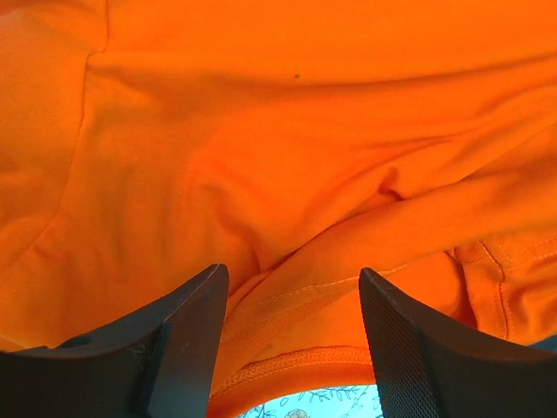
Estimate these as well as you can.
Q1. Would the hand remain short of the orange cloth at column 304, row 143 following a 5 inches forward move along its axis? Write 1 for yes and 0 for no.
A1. 0

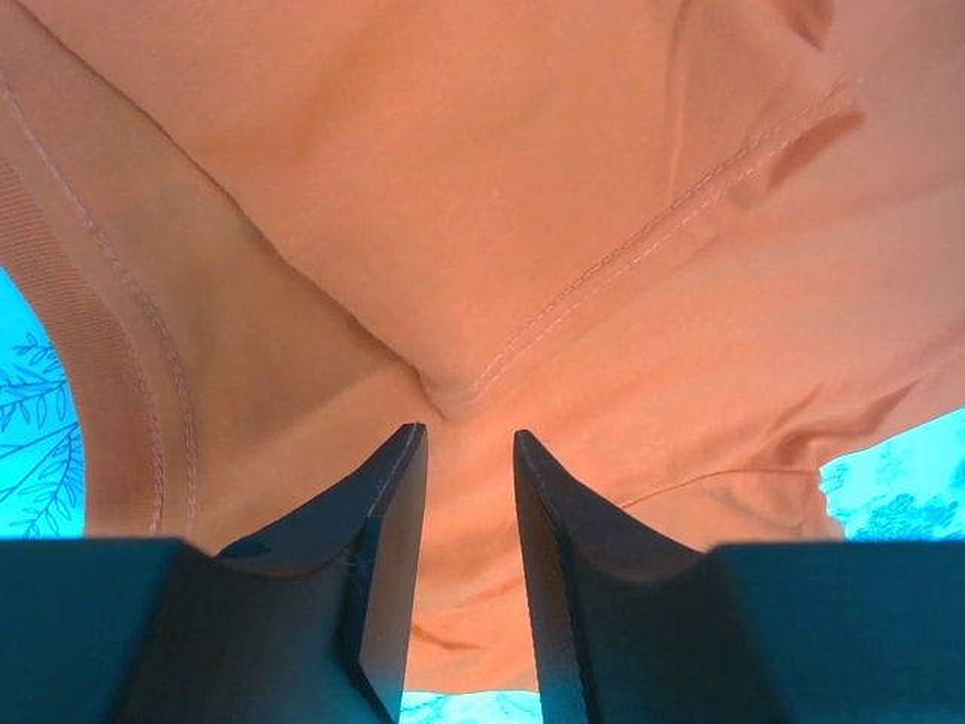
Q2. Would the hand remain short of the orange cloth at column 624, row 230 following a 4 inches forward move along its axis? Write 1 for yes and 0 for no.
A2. 0

